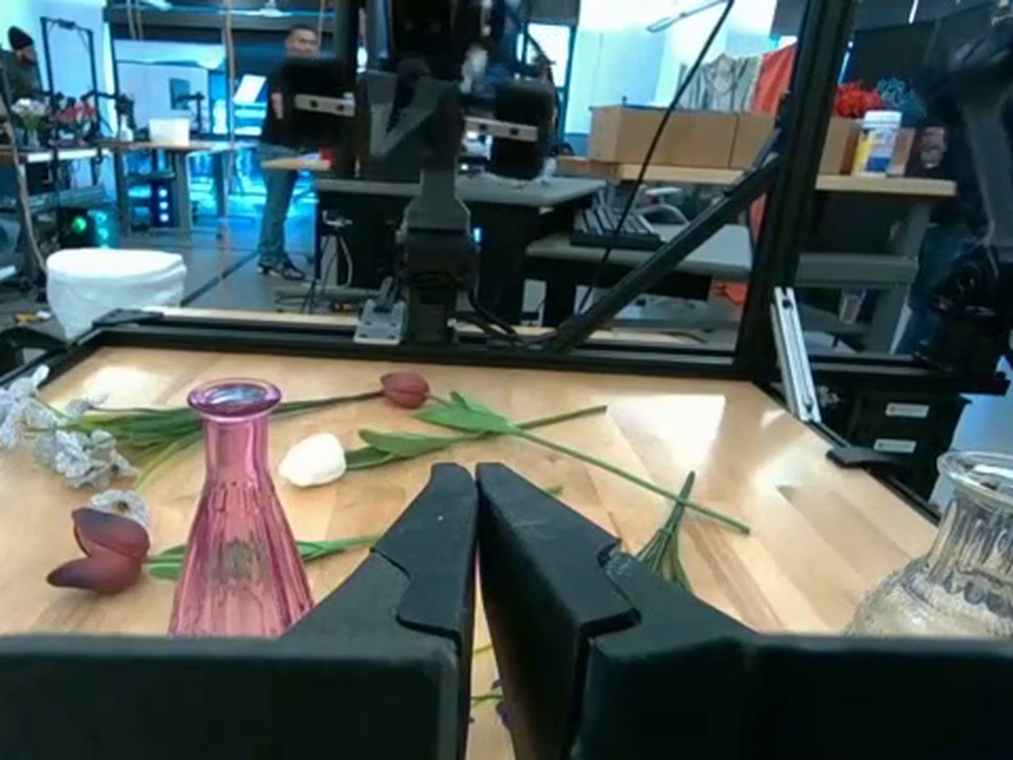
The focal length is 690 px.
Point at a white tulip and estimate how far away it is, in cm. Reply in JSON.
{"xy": [315, 457], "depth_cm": 48.1}
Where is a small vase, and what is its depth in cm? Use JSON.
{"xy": [245, 598], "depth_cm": 24.0}
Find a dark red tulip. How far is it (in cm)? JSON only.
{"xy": [406, 383], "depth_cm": 63.9}
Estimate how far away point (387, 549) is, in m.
0.076
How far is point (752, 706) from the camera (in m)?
0.036
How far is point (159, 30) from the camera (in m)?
4.893
